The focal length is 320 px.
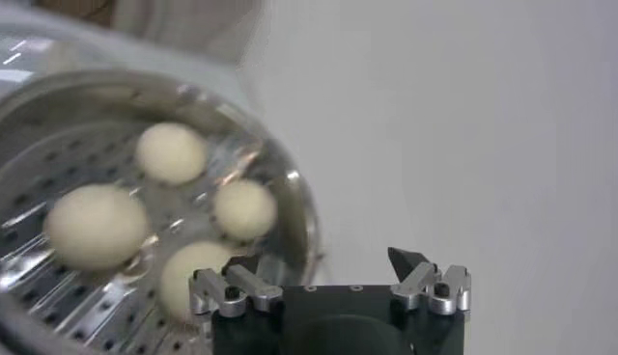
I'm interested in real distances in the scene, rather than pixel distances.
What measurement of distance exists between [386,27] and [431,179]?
0.280 meters

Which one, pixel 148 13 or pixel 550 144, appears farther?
pixel 148 13

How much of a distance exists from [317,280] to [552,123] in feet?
1.440

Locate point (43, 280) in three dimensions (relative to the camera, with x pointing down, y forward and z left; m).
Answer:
(0.076, 0.248, 0.211)

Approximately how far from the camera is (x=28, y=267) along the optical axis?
0.812 ft

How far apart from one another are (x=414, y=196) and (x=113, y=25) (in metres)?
1.469

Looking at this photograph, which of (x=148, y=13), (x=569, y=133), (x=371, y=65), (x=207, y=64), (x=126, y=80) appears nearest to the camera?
(x=126, y=80)

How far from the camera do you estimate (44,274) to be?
9.86 inches

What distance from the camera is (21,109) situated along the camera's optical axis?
0.257 m

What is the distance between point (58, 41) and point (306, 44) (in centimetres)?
47.2

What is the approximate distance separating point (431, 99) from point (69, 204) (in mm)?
473

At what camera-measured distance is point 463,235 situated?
45.0 centimetres

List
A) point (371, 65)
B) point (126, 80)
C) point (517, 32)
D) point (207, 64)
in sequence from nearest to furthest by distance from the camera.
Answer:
1. point (126, 80)
2. point (517, 32)
3. point (371, 65)
4. point (207, 64)

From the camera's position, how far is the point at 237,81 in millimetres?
843

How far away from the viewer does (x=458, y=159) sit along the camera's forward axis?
460mm

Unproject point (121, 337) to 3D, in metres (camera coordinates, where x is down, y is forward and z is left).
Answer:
(0.124, 0.254, 0.153)

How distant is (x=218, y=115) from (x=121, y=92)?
0.109m

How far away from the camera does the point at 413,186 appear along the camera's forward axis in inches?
19.98

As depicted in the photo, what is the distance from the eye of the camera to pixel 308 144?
681 mm

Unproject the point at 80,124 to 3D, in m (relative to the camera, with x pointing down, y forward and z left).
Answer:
(-0.062, 0.334, 0.244)

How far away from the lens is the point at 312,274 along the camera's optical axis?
326mm

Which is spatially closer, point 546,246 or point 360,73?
point 546,246

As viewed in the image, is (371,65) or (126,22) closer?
(371,65)
